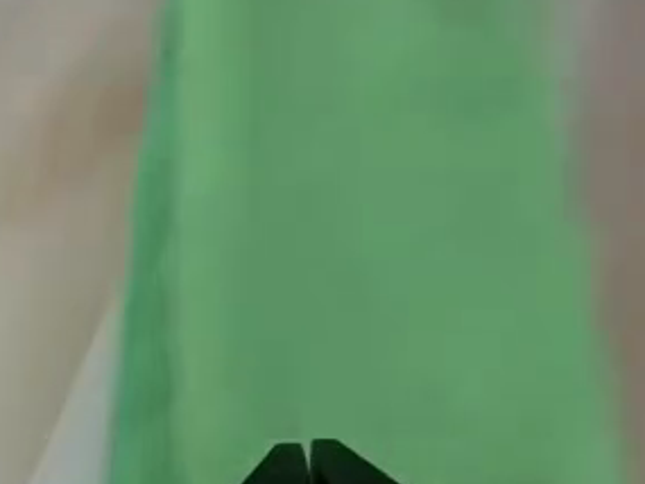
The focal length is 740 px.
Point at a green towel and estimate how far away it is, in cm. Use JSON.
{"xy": [360, 306], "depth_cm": 16.2}
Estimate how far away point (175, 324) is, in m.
0.158
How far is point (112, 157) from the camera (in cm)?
17.9
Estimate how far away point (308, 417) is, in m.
0.152
